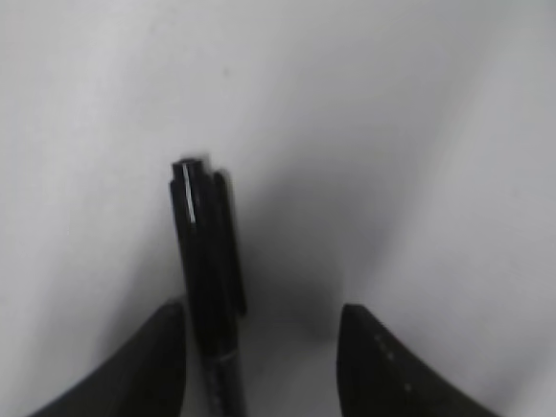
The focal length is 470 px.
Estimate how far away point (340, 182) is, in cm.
12.0
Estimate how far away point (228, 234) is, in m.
0.12
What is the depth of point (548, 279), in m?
0.13
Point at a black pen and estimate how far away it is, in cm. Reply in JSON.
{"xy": [198, 192], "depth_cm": 11.1}
